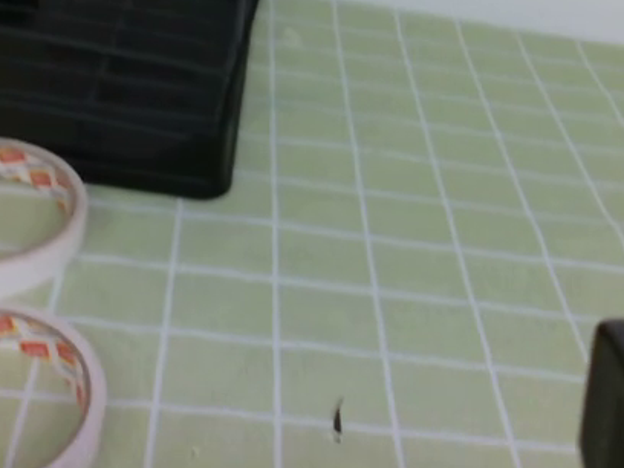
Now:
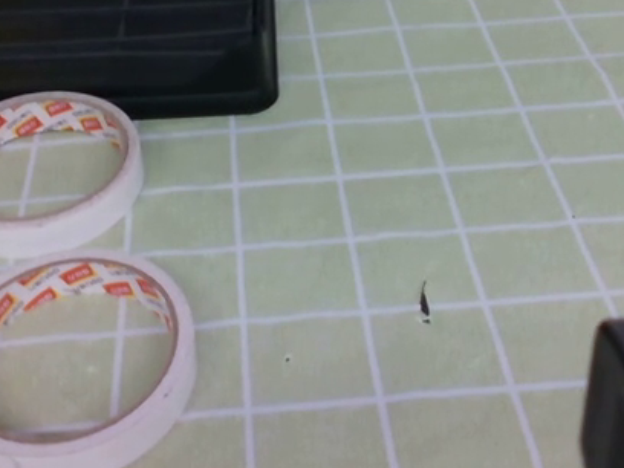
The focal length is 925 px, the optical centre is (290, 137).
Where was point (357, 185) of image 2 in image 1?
[291, 291]
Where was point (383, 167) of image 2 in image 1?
[319, 278]
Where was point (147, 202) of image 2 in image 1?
[81, 267]
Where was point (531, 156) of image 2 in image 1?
[461, 296]
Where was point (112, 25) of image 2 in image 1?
[81, 87]
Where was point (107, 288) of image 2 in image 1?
[24, 346]
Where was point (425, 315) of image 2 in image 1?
[337, 434]
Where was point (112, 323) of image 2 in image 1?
[21, 383]
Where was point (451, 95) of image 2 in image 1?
[395, 223]
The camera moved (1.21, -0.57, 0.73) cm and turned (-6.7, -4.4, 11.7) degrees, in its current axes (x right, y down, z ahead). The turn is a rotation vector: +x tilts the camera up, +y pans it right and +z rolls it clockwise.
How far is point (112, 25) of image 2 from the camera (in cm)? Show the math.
Match in image 1: (81, 87)
Lens distortion: small
Corrected for the turn = (81, 87) rotated by (6.7, 4.4, -11.7) degrees = (136, 16)
Disparity in x = 136 - 112 = 24 px
Pixels from centre = 136 - 290 = -154 px
Depth = (focal length * move right - pixels from centre * move ahead) / disparity = (925 * 1.21 - (-154) * 0.73) / 24 = (1119.25 - (-112.42)) / 24 = 1231.67 / 24 = 51.3 cm
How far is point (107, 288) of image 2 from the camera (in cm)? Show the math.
Match in image 1: (24, 346)
Lens distortion: small
Corrected for the turn = (24, 346) rotated by (6.7, 4.4, -11.7) degrees = (139, 273)
Disparity in x = 139 - 107 = 32 px
Pixels from centre = 139 - 290 = -151 px
Depth = (focal length * move right - pixels from centre * move ahead) / disparity = (925 * 1.21 - (-151) * 0.73) / 32 = (1119.25 - (-110.23)) / 32 = 1229.48 / 32 = 38.4 cm
